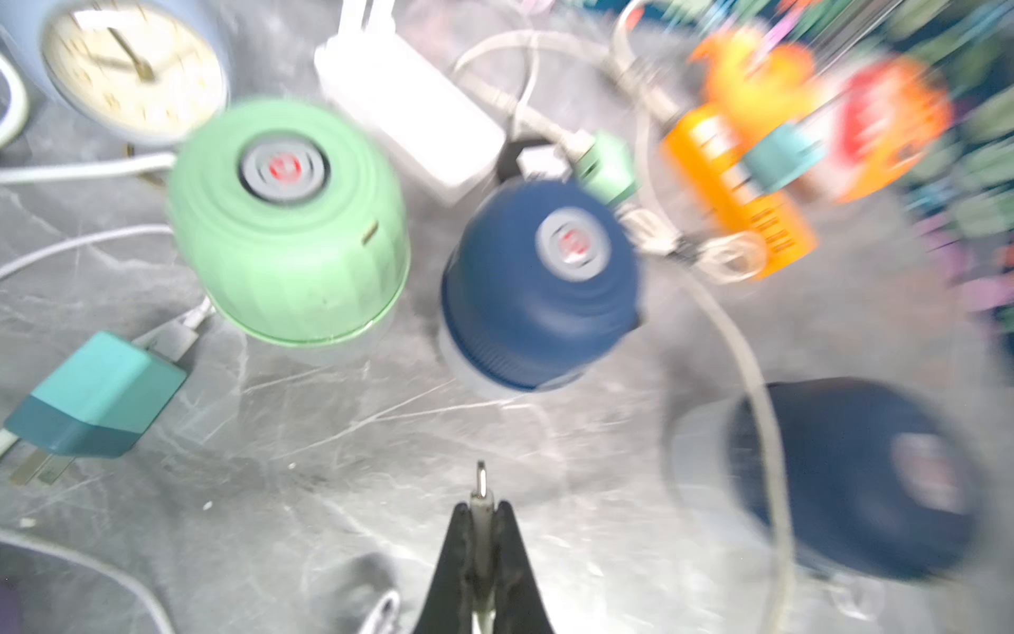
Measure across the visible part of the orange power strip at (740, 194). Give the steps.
Real span ≈ 15.6 cm
Endpoints: (683, 118), (791, 262)
Apparent span = √((791 − 683)² + (262 − 118)²) = 180 px
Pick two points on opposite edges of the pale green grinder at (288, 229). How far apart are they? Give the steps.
Real span ≈ 8.2 cm
Endpoints: (243, 330), (339, 116)
Apparent span = √((339 − 243)² + (330 − 116)²) = 235 px
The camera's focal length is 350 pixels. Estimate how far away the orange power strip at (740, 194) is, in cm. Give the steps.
Depth = focal length × real span ÷ apparent span = 350 × 15.6 ÷ 180 = 30.3 cm
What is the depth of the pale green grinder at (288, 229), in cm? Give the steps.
Depth = focal length × real span ÷ apparent span = 350 × 8.2 ÷ 235 = 12.2 cm
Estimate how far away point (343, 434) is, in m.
0.200
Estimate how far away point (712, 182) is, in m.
0.331
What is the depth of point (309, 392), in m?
0.203
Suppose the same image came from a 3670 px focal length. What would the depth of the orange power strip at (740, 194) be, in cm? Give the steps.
Depth = focal length × real span ÷ apparent span = 3670 × 15.6 ÷ 180 = 318.1 cm
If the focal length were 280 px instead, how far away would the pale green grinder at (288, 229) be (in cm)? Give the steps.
Depth = focal length × real span ÷ apparent span = 280 × 8.2 ÷ 235 = 9.8 cm
